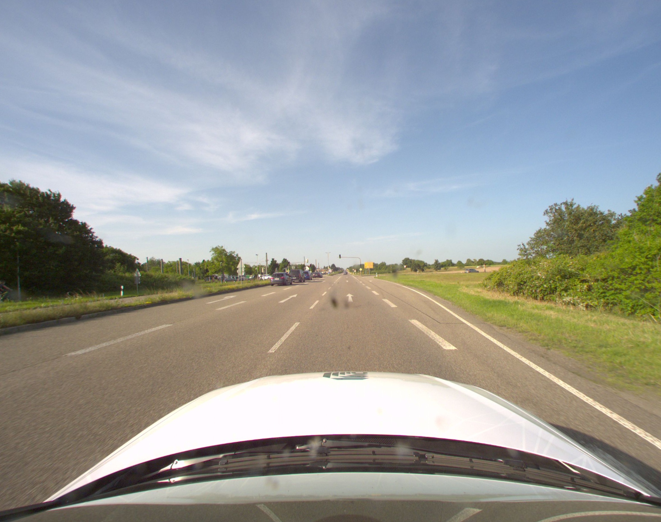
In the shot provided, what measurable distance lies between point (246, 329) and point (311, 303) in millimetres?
5588

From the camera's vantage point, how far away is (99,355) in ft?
16.9

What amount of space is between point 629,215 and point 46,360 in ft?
51.7

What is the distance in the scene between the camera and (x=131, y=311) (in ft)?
36.8

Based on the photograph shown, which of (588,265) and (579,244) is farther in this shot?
(579,244)

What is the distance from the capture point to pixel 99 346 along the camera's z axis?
5807 mm

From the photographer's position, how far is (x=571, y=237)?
2039cm

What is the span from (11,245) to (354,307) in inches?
1193

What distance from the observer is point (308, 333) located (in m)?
6.55

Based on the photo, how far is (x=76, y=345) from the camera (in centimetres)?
606

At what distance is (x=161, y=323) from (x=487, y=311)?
1042cm

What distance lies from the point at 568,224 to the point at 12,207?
45.6m

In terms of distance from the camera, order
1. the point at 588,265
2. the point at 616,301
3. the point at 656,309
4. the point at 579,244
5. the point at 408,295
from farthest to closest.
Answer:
1. the point at 579,244
2. the point at 408,295
3. the point at 588,265
4. the point at 616,301
5. the point at 656,309

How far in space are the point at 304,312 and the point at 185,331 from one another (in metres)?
3.98

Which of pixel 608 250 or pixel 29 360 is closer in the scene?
pixel 29 360

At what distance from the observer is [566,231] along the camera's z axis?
1963 centimetres

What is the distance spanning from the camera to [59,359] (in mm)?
5045

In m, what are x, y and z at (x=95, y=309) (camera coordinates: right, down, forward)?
(-8.55, 1.76, 10.27)

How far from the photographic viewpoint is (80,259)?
2733 centimetres

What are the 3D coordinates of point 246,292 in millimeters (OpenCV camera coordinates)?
(-6364, 2380, 21002)

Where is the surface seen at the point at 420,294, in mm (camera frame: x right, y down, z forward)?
(5508, 2007, 16228)

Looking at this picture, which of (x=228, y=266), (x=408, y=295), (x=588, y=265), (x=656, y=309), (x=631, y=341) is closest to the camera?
(x=631, y=341)
